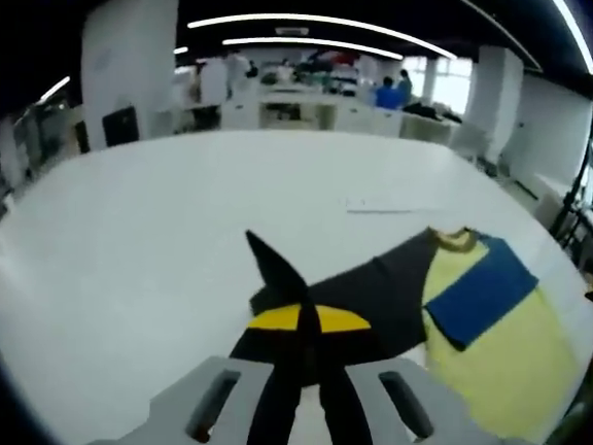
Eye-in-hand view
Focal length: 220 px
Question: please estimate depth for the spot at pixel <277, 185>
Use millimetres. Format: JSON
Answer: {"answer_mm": 475}

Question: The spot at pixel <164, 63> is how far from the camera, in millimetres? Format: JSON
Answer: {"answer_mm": 1861}

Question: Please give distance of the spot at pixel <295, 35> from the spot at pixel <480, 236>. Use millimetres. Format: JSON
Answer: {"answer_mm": 6359}

